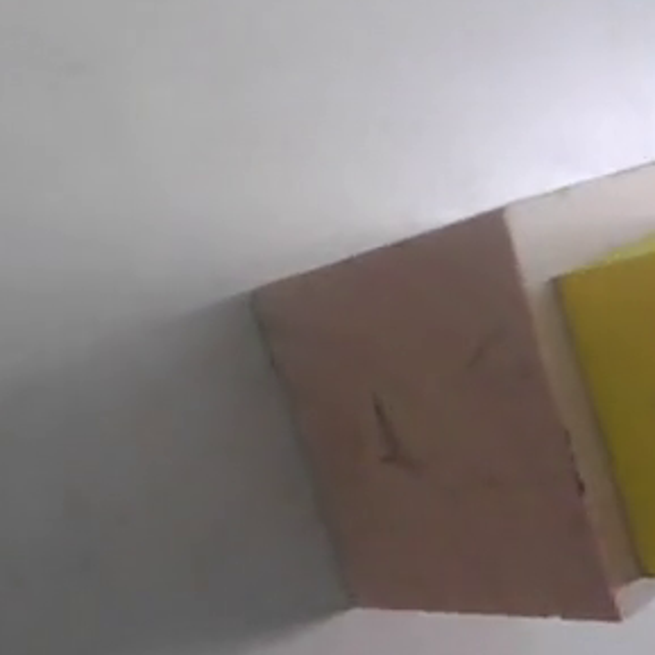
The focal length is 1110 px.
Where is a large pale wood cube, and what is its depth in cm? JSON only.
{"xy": [422, 350], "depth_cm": 22.5}
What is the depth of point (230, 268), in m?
0.252
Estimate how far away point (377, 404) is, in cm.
24.1
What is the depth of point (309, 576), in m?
0.260
